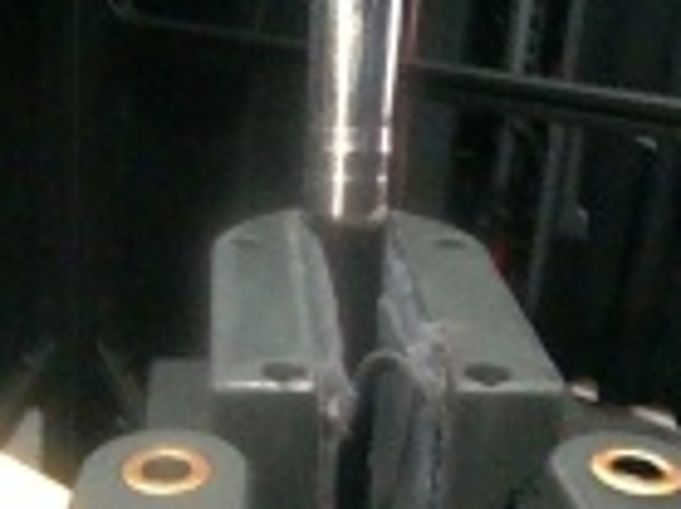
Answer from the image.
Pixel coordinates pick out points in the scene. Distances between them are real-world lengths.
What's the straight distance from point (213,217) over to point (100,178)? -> 0.18 m.
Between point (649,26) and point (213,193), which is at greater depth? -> Point (649,26).
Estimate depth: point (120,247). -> 1.64 m.
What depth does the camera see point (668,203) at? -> 2.14 m.
